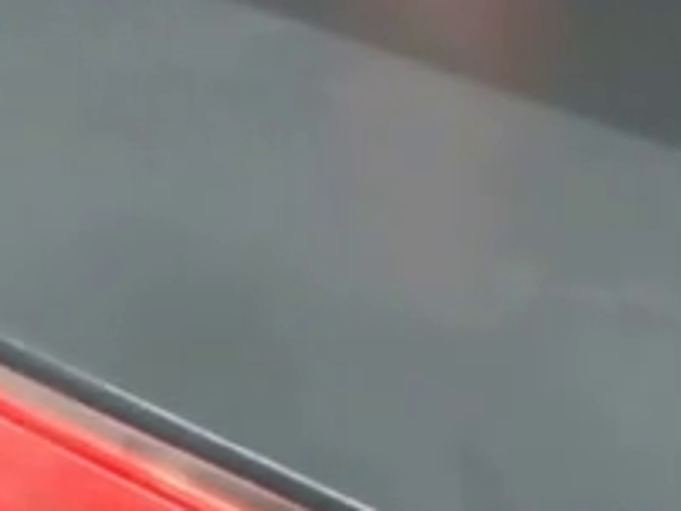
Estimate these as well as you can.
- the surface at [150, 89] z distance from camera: 13in
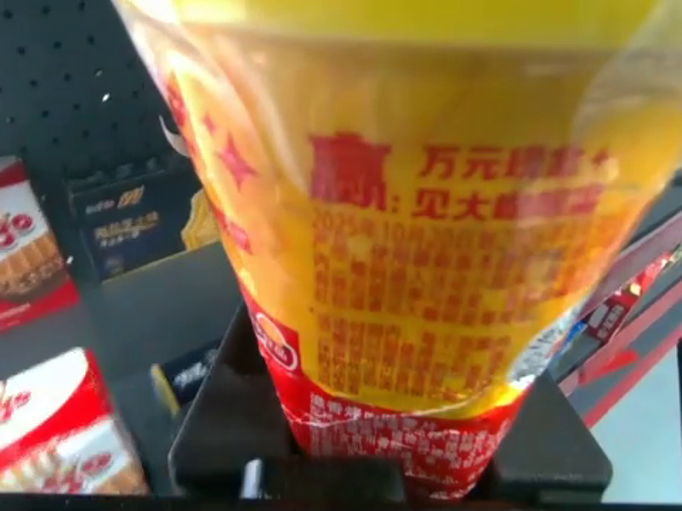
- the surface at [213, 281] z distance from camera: 19in
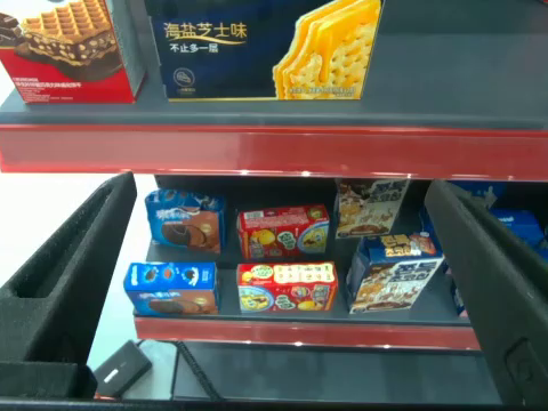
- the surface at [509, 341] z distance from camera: 3in
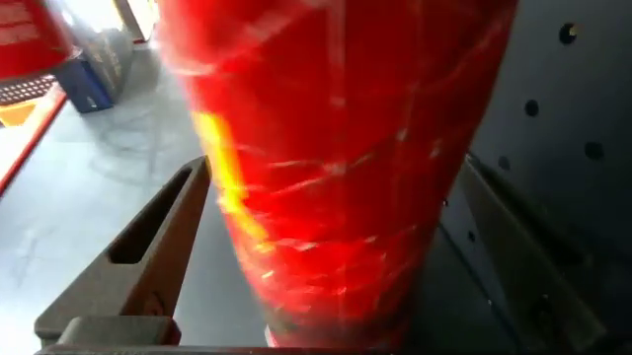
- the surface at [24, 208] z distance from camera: 9in
